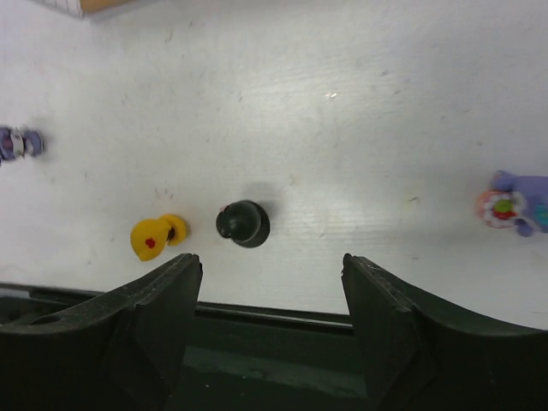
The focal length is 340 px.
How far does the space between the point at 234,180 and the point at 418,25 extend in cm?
19.5

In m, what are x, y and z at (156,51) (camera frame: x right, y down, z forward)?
(-0.111, -0.146, 0.321)

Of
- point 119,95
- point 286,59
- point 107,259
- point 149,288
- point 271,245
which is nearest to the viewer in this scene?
point 149,288

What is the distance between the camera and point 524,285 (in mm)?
254

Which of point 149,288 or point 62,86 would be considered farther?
point 62,86

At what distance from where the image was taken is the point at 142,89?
13.13 inches

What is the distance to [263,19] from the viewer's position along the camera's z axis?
282 millimetres

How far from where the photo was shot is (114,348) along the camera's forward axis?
0.076 m

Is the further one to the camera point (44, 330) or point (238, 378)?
point (238, 378)

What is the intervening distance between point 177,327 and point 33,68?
39.6cm

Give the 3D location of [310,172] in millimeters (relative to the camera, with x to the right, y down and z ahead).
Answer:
(33, -28, 293)

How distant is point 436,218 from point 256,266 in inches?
6.52

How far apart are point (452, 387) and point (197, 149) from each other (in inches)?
11.67

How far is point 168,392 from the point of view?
0.378ft

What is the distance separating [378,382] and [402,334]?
3.1 cm

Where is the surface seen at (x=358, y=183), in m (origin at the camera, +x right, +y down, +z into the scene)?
(0.072, -0.017, 0.282)

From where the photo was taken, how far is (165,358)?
111mm

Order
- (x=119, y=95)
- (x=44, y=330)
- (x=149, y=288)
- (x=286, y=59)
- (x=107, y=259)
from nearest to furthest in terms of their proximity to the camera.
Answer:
(x=44, y=330) → (x=149, y=288) → (x=286, y=59) → (x=119, y=95) → (x=107, y=259)

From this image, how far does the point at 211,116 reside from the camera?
0.314 m

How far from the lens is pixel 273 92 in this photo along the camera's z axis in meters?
0.291

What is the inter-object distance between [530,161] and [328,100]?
0.154 meters

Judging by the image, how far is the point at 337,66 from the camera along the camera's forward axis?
270 mm

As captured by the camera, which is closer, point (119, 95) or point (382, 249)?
point (382, 249)
